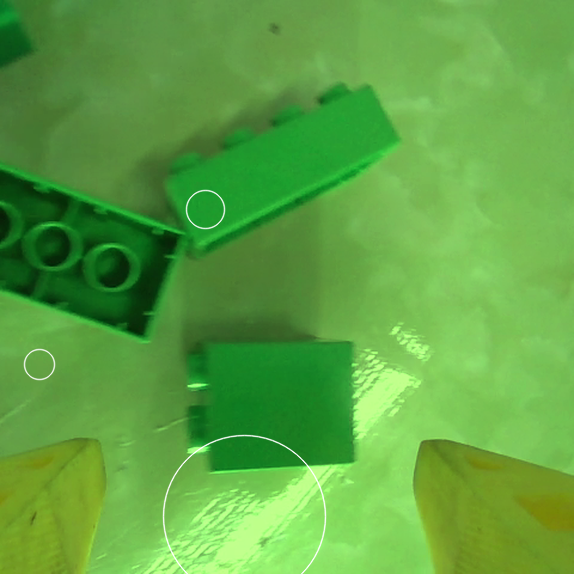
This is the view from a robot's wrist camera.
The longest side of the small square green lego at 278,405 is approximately 4.6 centimeters.
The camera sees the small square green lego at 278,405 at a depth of 12.0 centimeters.
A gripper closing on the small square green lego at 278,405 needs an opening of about 3.2 centimeters.
